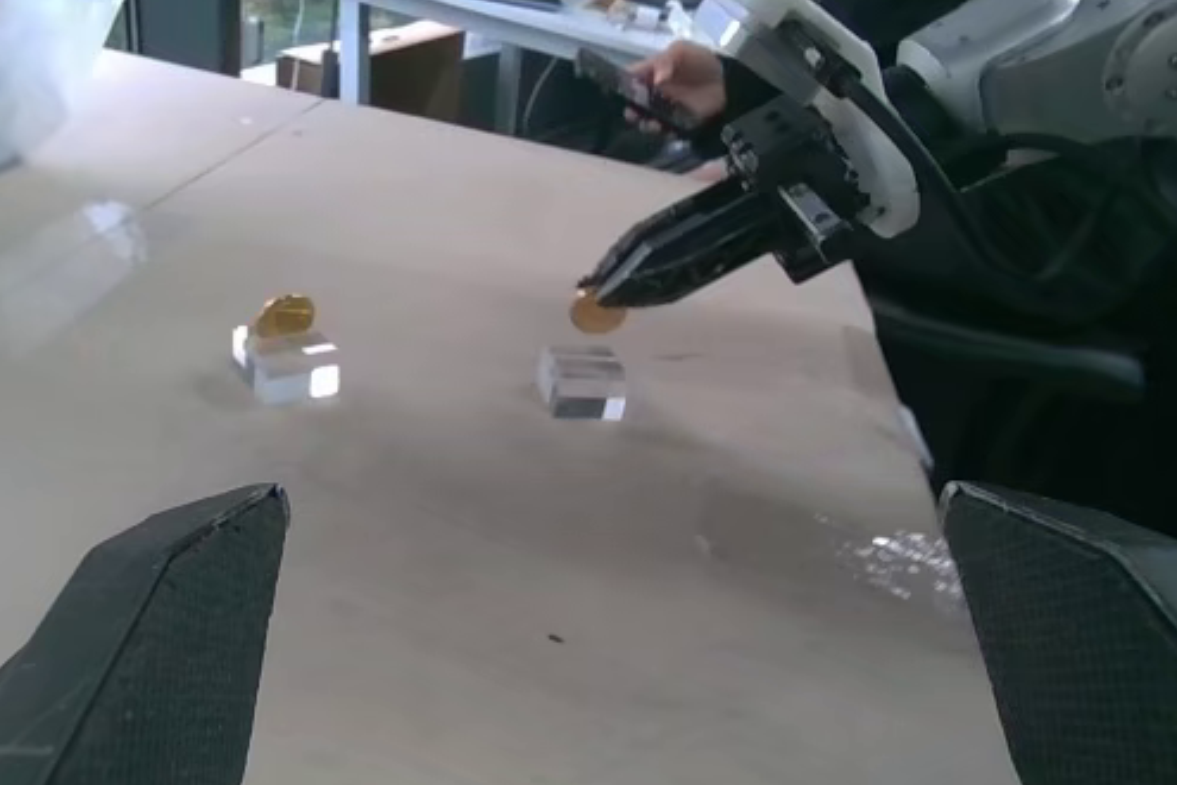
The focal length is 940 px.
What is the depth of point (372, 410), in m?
0.350
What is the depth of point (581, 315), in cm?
39.2
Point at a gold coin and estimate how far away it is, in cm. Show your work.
Pixel: (288, 315)
Edges: (254, 319), (315, 312)
Size in pixels = √((315 - 254)² + (319 - 312)²) = 61 px
Real size ≈ 2.2 cm
Distance = focal length × real size / size in pixels = 940 × 2.2 / 61 = 33.9 cm
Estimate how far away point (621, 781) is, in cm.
22.5
